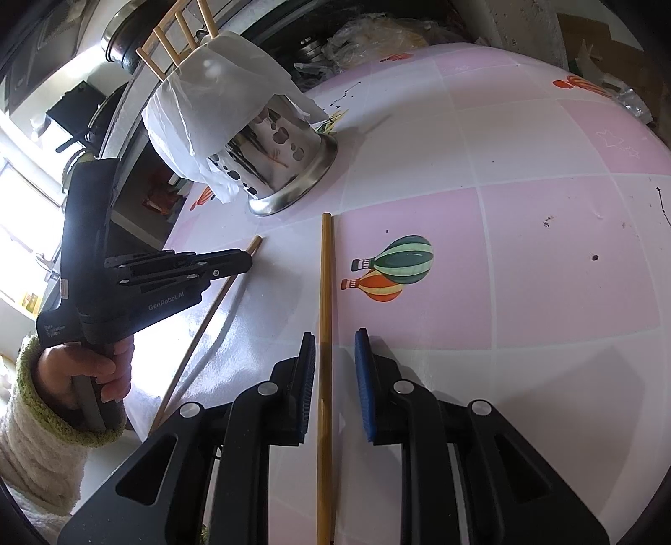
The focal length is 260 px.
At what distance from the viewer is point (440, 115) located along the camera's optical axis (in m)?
0.177

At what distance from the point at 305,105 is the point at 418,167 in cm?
11.6

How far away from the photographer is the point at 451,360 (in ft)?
0.330

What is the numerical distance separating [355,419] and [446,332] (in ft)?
0.195

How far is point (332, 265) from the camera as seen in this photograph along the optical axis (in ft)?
0.542

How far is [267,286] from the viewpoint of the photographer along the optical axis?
0.192 metres

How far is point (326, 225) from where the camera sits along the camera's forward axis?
18.0cm

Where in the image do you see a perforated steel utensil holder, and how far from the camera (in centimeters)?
(281, 159), 20.5 centimeters

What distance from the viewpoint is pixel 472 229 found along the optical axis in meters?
0.122

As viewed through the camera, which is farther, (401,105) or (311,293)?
(401,105)

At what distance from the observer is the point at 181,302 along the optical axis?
0.135 meters

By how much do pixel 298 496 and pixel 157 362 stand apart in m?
0.241

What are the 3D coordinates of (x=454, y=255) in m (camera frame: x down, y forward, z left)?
(-0.011, 0.121, -0.063)

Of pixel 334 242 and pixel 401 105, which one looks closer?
pixel 334 242

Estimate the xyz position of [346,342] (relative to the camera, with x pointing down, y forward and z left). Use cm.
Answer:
(3.5, 13.4, -0.7)

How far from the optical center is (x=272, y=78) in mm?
156

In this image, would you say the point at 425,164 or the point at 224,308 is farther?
the point at 224,308

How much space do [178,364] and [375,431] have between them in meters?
0.229
